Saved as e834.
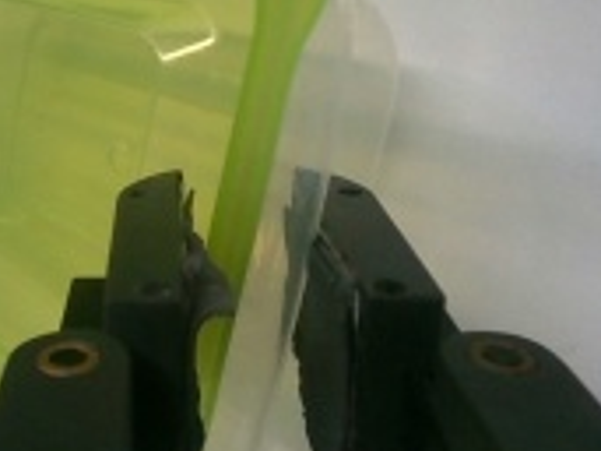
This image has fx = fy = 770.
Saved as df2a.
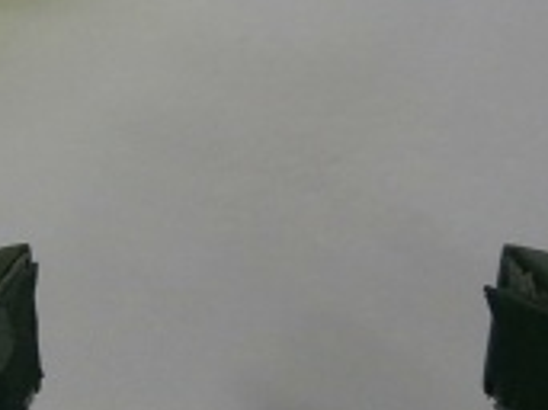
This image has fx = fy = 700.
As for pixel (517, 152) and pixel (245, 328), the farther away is pixel (517, 152).
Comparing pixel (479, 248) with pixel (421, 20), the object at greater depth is pixel (421, 20).
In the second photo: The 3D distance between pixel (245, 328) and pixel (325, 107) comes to 0.065 m.
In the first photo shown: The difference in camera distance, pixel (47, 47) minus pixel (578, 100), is 0.029 m.
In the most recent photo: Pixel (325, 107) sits 0.188 m from the camera.
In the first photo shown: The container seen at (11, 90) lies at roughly 0.169 m from the camera.
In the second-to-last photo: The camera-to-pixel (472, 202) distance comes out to 0.139 m.
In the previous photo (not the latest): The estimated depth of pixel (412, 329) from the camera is 0.075 m.
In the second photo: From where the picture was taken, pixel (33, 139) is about 0.184 m away.
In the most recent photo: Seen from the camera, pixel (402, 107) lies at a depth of 0.188 m.
